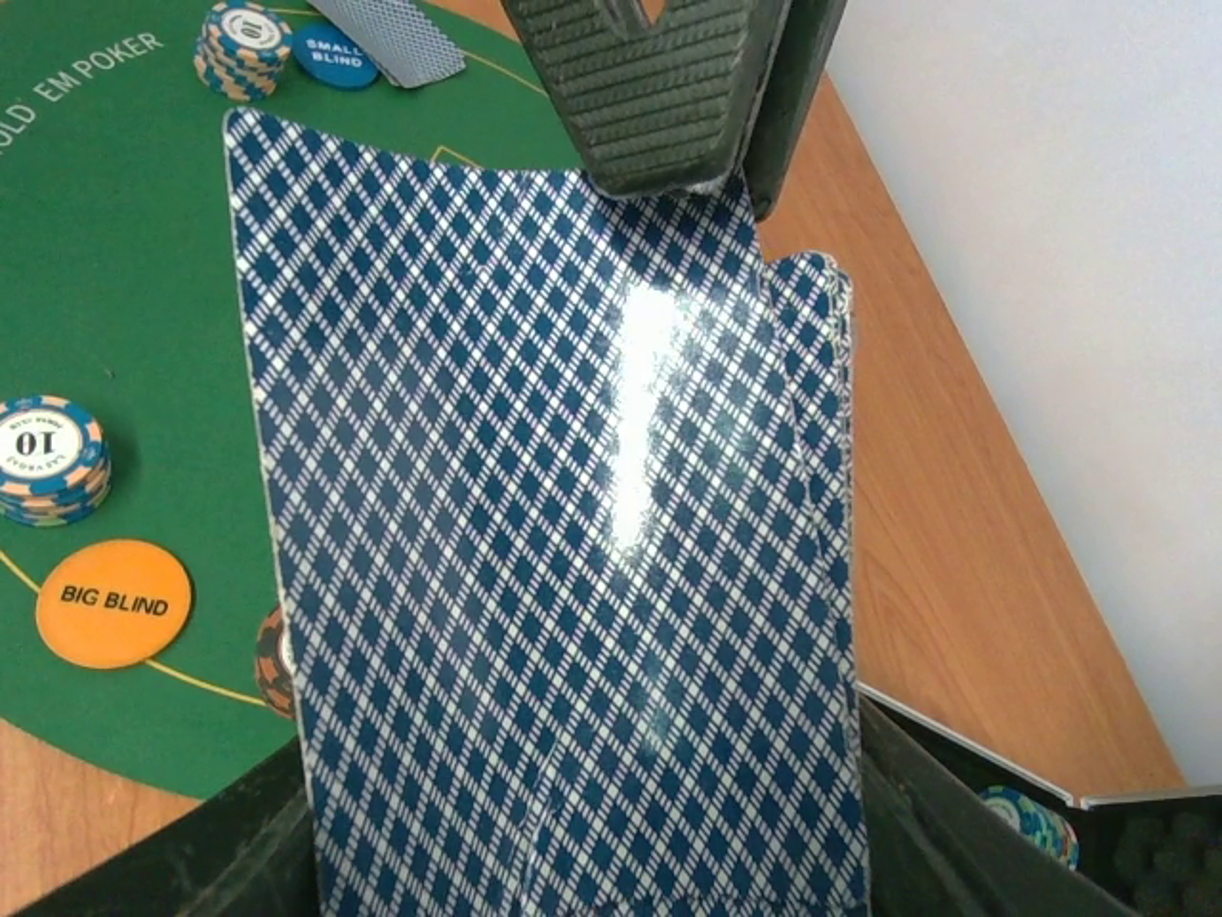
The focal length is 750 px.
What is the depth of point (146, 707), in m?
0.271
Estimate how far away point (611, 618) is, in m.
0.076
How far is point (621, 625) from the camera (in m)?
0.075
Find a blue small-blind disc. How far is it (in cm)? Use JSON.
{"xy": [329, 56], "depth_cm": 43.5}
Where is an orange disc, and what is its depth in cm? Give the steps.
Pixel: (117, 600)
Opposite edges: (114, 541), (114, 667)
Span in pixels = 667 - 541 = 126 px
Actual span ~ 4.8 cm
Depth = focal length * actual span / span in pixels = 750 * 4.8 / 126 = 28.6 cm
